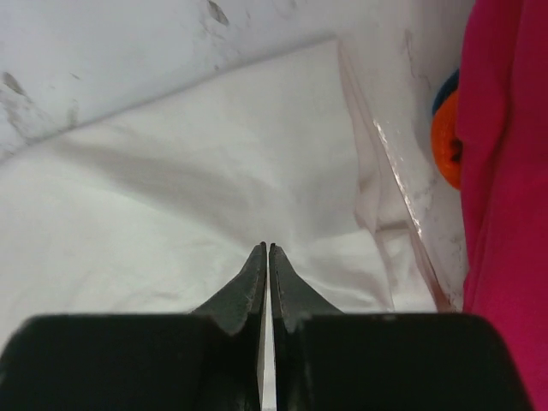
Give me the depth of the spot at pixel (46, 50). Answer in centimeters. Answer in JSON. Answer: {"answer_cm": 18.2}
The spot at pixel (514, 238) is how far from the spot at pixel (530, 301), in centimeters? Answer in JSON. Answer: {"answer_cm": 2.7}
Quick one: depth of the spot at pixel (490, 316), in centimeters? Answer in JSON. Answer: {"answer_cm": 13.9}
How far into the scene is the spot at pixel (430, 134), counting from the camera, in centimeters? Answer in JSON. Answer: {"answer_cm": 16.5}
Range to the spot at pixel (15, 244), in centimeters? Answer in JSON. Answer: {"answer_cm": 22.8}
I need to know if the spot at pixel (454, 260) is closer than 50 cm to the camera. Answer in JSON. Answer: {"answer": true}
